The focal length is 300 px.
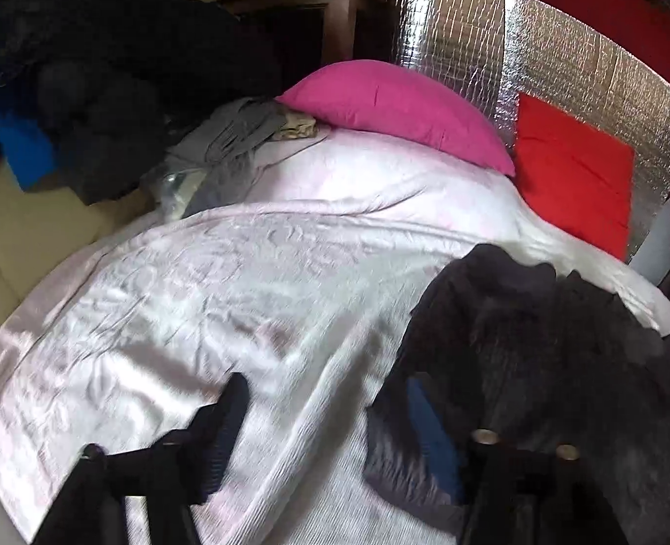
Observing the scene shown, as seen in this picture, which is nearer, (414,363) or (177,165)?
(414,363)

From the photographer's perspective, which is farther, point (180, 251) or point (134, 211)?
point (134, 211)

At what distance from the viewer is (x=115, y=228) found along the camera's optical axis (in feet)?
1.208

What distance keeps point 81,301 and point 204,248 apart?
0.584 ft

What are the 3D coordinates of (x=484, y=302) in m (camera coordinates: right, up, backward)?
(0.130, -0.024, -0.237)

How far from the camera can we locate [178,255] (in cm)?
33.7

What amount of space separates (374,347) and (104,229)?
41.2 centimetres

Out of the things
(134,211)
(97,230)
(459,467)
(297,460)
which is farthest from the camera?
(134,211)

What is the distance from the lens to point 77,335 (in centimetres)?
23.4

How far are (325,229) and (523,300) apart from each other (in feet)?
0.847

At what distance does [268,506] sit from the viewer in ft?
0.450

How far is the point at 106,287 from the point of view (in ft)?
0.951

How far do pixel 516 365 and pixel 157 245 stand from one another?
1.377ft

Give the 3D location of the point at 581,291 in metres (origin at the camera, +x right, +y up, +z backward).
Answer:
(0.329, -0.016, -0.302)

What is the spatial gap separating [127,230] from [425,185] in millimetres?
462

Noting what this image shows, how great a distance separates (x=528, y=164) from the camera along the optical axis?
593 mm

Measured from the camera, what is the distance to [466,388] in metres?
0.171

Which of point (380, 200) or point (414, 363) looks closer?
point (414, 363)

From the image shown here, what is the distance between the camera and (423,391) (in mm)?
93

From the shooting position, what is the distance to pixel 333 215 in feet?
1.429

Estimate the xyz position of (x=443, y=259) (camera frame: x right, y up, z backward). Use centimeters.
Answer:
(13.8, 1.8, -36.6)

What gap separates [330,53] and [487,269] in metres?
0.665

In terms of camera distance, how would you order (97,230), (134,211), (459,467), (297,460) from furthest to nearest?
1. (134,211)
2. (97,230)
3. (297,460)
4. (459,467)
